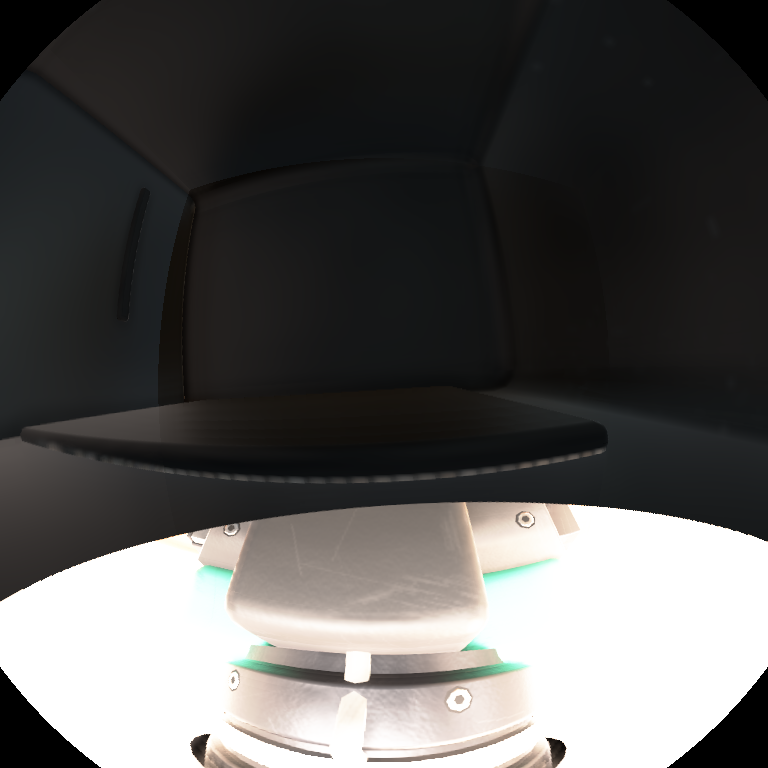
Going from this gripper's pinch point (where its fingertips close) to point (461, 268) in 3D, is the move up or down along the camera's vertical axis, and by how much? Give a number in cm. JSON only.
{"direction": "up", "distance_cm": 4.0}

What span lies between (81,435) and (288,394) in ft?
0.280

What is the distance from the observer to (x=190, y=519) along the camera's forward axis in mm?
15

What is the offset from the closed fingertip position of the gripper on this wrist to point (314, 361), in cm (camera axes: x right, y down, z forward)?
(-2.7, -0.1, -5.5)

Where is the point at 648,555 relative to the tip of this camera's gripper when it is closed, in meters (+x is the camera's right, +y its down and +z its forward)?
(1.748, 1.141, 0.901)

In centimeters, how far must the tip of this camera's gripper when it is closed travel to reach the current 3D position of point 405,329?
5.9

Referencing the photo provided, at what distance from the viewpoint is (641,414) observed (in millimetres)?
32

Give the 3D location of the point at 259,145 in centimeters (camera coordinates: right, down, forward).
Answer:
(-5.3, -10.1, 8.4)

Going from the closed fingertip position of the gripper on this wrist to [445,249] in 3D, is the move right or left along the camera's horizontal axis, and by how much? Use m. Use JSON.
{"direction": "right", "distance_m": 0.027}

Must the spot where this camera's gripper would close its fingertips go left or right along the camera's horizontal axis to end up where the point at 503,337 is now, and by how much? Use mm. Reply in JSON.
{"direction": "right", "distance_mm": 48}

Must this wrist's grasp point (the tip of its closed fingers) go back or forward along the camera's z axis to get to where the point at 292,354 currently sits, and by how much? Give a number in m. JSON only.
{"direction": "back", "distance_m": 0.055}

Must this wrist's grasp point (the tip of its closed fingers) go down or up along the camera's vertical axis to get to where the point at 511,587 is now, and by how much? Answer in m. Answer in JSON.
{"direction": "down", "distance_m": 0.045}

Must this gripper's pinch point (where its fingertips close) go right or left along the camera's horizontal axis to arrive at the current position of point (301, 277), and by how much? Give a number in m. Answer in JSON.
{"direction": "left", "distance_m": 0.034}

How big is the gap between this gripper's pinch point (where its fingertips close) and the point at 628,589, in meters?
2.373

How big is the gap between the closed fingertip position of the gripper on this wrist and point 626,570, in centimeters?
215.2

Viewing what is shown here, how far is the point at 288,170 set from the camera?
105mm

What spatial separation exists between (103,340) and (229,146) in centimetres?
9.2

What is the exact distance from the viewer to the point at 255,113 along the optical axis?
65 millimetres

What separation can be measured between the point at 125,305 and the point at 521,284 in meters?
0.146

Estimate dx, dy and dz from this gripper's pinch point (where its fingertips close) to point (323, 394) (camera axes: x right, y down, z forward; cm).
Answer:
(-2.1, 1.2, -6.7)
